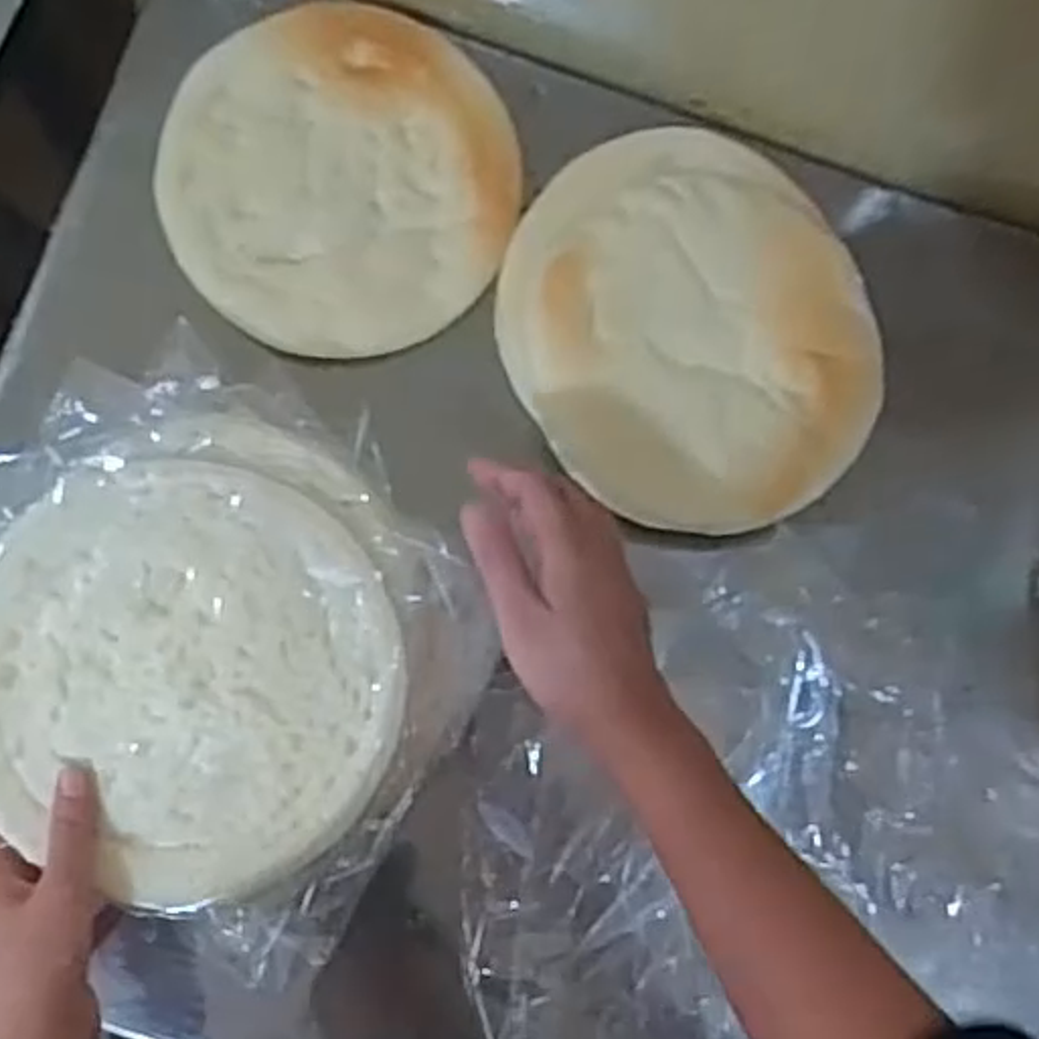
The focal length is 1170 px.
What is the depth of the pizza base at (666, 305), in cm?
65.4
